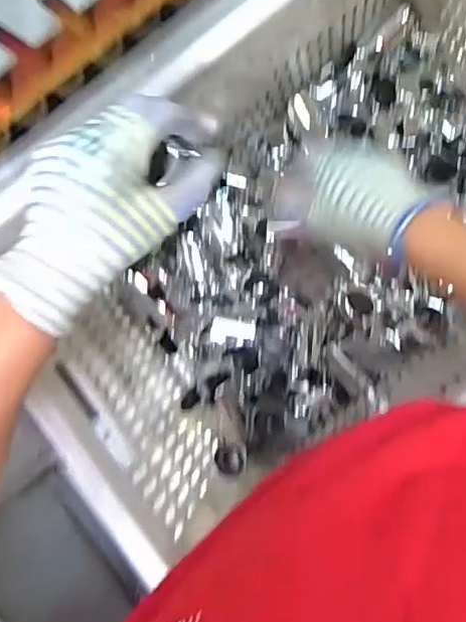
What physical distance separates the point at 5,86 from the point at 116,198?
30.9 cm

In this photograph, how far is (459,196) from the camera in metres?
0.610

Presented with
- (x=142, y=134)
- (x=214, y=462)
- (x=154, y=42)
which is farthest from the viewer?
(x=214, y=462)

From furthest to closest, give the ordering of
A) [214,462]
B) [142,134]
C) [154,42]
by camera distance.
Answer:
1. [214,462]
2. [154,42]
3. [142,134]

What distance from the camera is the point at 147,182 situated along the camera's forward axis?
1.155 feet

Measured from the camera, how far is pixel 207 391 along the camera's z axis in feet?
2.021

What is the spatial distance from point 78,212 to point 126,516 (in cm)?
24.5

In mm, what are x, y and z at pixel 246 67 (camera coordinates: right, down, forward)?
(12, -209, 456)

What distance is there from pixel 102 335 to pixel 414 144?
1.310ft

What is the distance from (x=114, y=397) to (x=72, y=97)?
303 millimetres

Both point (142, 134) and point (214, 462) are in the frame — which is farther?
point (214, 462)

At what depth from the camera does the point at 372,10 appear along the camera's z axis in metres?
0.540

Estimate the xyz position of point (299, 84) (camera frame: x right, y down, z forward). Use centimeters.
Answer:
(7.5, -25.6, 59.5)

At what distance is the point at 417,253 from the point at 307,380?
274mm

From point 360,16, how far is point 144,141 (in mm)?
329

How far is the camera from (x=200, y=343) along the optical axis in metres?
0.670

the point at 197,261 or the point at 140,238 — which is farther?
the point at 197,261

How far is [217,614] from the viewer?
0.248 metres

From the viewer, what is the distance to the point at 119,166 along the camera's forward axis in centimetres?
33.2

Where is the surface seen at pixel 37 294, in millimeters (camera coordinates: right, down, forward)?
(-114, -14, 353)

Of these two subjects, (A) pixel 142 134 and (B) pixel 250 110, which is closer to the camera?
(A) pixel 142 134

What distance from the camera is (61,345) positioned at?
544 millimetres

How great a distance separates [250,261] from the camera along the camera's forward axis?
0.669m
